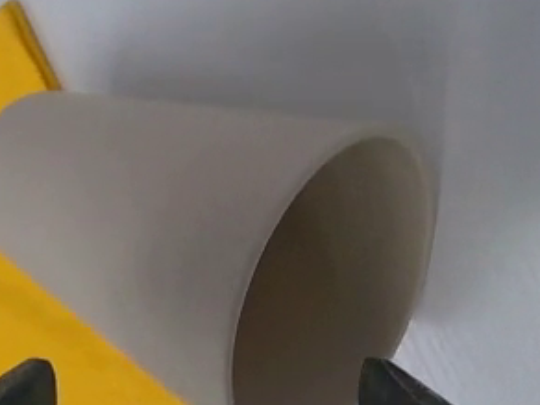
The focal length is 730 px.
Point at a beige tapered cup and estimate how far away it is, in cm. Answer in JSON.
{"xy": [243, 248], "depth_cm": 13.3}
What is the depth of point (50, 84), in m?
0.275
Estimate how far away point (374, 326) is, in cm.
19.2
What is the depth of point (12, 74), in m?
0.288
